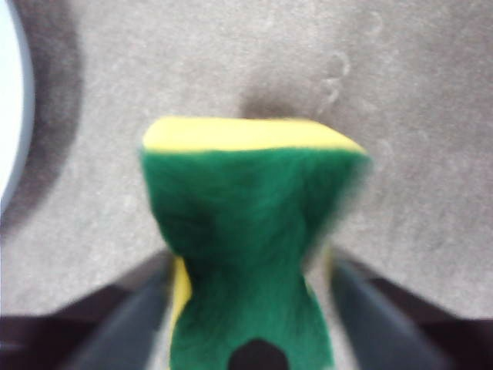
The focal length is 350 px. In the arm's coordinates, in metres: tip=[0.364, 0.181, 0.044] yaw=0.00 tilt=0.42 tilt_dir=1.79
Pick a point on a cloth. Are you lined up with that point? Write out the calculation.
Cloth: at (246, 247)
Going straight down, the gripper lands at: (252, 251)
Error right in the image ≈ -0.002 m
Error up in the image ≈ 0.002 m
Image right, in the arm's axes = (cos(yaw), sin(yaw)) = (cos(0.00), sin(0.00)) = (1.000, 0.000)
Image up, in the arm's axes = (-sin(yaw), cos(yaw)) = (0.000, 1.000)
Move = error right × image right + error up × image up = -0.002 × (1.000, 0.000) + 0.002 × (0.000, 1.000) = (-0.002, 0.002) m
New position = tip + move = (0.364, 0.181) + (-0.002, 0.002) = (0.362, 0.183) m
Distance to move = √((-0.002)² + 0.002²) = 0.003 m
Lined up (within 0.02 m)? 0.003 < 0.02, so yes
